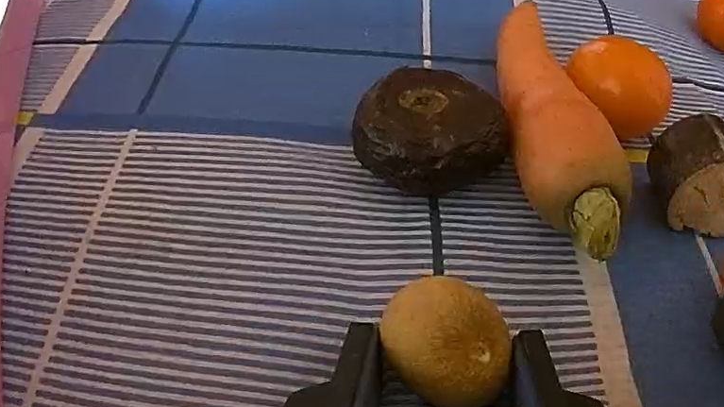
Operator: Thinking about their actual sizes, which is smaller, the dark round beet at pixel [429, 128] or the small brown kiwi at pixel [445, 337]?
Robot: The small brown kiwi.
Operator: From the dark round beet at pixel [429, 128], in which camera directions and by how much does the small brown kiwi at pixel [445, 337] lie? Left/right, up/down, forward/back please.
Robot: Right 0.004 metres, down 0.045 metres, back 0.041 metres.
